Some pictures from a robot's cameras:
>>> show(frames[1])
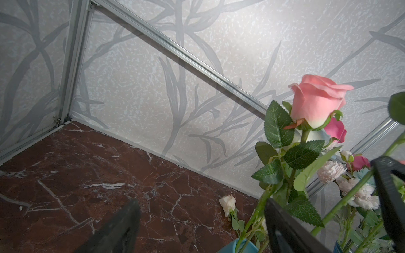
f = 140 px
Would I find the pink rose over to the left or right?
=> right
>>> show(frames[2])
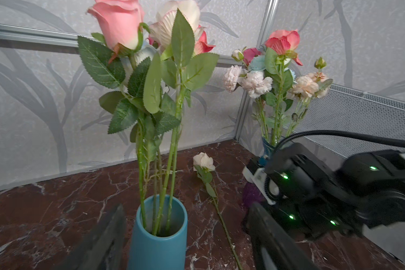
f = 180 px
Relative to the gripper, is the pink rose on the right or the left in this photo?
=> left
